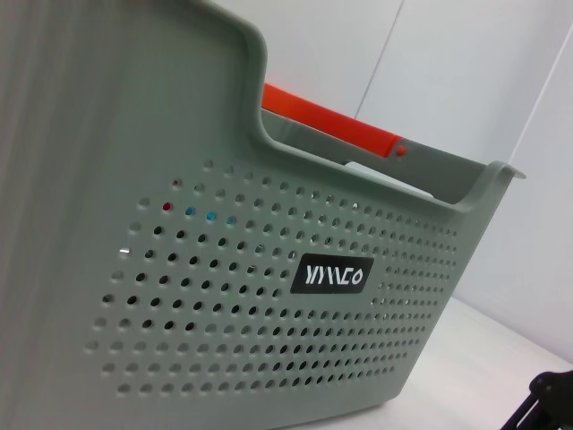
- depth separation the spot at (179, 65) to the spot at (177, 394): 6.0 centimeters
- which farther the spot at (387, 339) or the spot at (64, 128): The spot at (387, 339)
- the spot at (339, 273) depth: 28.7 centimeters
- direct distance the spot at (339, 273)–the spot at (179, 65): 14.3 centimeters
- measured distance the spot at (142, 72) to the spot at (177, 394): 14.5 centimeters
